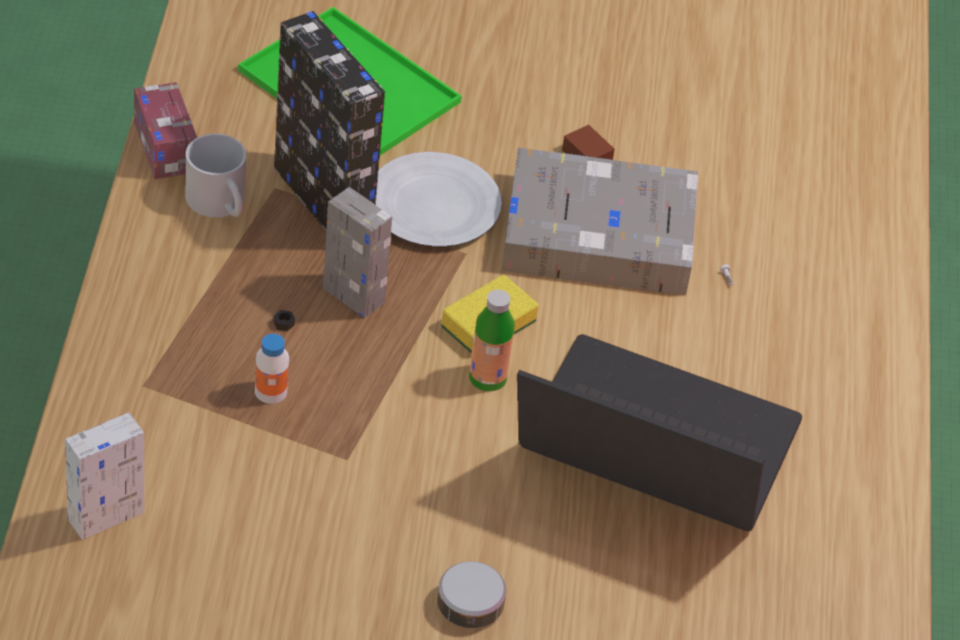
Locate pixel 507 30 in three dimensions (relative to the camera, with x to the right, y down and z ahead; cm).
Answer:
(4.2, -44.7, 413.3)

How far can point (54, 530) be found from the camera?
338.9cm

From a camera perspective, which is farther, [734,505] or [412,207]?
[412,207]

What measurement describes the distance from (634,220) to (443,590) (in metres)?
0.708

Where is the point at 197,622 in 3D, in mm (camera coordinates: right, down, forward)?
(-349, 374, 3311)

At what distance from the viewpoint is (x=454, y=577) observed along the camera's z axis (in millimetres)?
3350

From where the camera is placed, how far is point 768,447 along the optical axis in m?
3.575

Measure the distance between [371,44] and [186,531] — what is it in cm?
98.4

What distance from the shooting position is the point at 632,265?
3.741m

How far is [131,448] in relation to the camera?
10.873 ft

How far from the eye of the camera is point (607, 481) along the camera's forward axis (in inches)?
138.81

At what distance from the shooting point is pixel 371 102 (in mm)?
3595

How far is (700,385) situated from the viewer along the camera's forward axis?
364.2cm

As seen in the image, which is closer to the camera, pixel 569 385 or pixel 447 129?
pixel 569 385

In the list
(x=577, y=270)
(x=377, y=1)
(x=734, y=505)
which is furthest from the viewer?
(x=377, y=1)

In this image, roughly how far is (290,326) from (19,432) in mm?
1155

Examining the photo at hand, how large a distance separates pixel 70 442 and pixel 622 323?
0.840 m

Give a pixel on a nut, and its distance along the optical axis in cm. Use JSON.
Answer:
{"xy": [284, 316], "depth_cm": 366.9}
